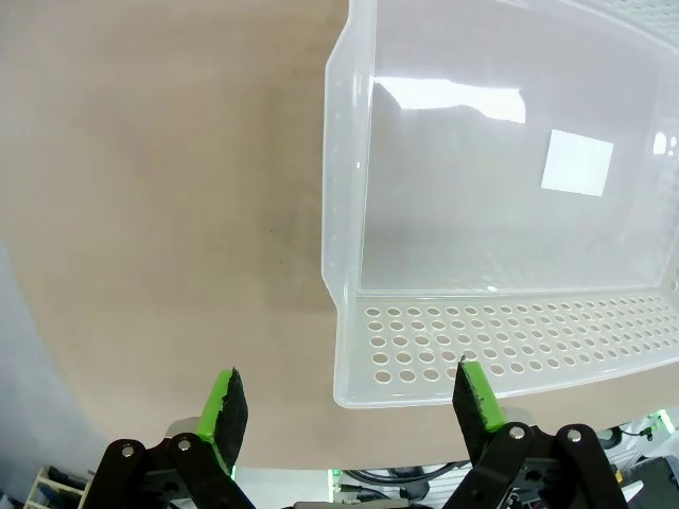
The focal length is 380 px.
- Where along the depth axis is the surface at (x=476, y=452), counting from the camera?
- ~103 millimetres
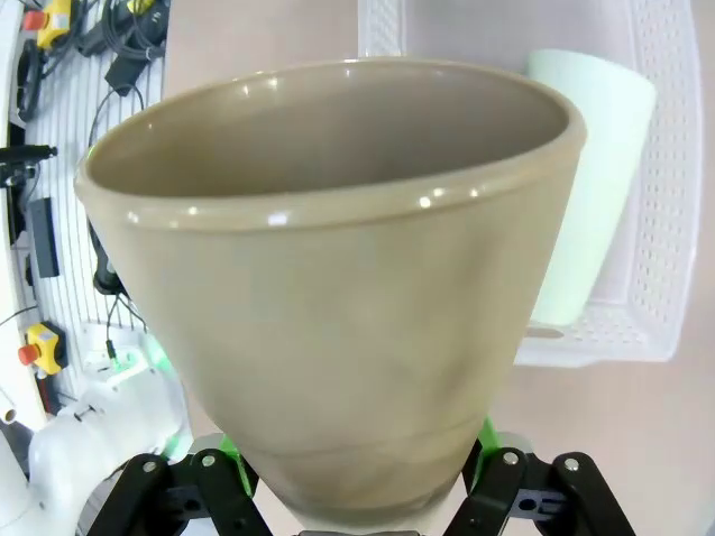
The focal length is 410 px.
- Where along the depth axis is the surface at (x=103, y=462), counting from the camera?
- ~419 millimetres
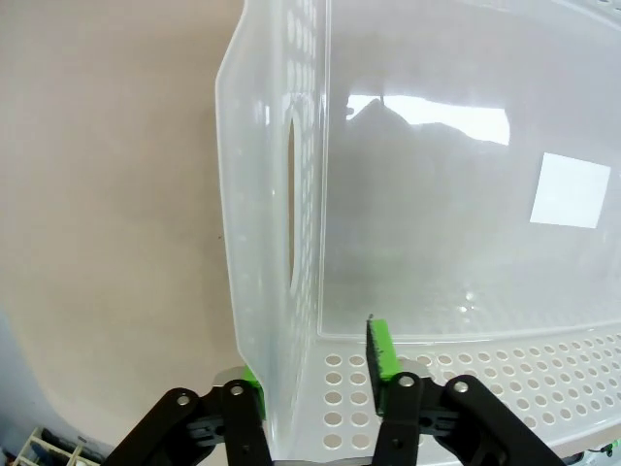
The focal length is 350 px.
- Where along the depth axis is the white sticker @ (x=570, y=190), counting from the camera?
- ~137 millimetres
